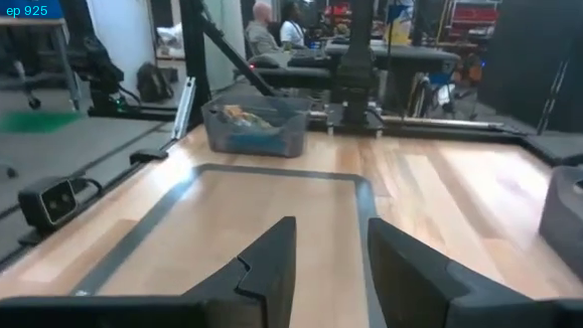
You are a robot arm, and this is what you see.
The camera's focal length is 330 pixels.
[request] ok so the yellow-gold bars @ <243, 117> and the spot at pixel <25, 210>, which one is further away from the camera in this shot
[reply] the yellow-gold bars @ <243, 117>
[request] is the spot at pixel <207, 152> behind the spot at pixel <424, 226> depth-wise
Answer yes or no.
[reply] yes
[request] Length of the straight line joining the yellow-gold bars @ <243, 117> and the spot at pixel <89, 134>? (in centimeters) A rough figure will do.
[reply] approx. 332 centimeters
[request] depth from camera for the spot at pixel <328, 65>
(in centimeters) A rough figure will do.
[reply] approx. 124 centimeters
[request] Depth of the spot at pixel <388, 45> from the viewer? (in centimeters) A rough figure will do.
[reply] approx. 119 centimeters
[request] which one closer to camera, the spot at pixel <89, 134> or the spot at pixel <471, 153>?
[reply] the spot at pixel <471, 153>
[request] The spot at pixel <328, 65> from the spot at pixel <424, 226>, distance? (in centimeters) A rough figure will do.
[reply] approx. 95 centimeters
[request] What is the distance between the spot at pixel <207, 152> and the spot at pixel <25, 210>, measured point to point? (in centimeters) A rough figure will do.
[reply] approx. 30 centimeters
